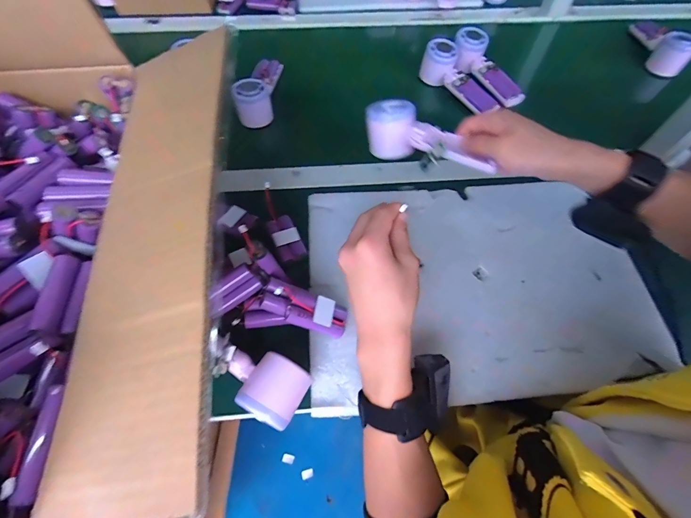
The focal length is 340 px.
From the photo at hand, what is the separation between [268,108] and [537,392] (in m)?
0.54

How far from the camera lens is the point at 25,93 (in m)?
0.37

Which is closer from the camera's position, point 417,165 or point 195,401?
point 195,401

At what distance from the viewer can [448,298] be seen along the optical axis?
0.41 m

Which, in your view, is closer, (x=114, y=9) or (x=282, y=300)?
(x=282, y=300)

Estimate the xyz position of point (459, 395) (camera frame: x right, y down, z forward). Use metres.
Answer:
(0.121, 0.144, 0.361)

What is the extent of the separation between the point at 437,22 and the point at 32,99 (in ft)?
2.36

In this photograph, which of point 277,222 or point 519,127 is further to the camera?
point 277,222

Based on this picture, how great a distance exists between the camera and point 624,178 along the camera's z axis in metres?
0.33

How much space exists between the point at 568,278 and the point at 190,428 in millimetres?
440

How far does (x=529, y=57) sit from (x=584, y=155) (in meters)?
0.59

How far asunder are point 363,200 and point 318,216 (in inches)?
2.54

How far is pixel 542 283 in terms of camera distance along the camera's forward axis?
1.375ft

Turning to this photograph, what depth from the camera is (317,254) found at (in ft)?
1.42

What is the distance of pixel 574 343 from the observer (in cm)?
37.6

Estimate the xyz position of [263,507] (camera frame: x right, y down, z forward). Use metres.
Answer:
(-0.231, 0.702, 0.966)

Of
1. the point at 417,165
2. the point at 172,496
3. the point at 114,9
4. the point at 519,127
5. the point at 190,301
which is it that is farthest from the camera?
the point at 114,9

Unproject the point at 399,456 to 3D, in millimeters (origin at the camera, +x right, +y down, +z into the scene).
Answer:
(45, 166, 288)

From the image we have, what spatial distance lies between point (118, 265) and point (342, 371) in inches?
9.16

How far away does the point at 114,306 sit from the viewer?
22.3 cm

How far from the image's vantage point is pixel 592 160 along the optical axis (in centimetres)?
32.7

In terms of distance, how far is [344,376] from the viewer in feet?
1.20

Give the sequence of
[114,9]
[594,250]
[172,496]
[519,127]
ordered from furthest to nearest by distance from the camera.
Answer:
[114,9]
[594,250]
[519,127]
[172,496]
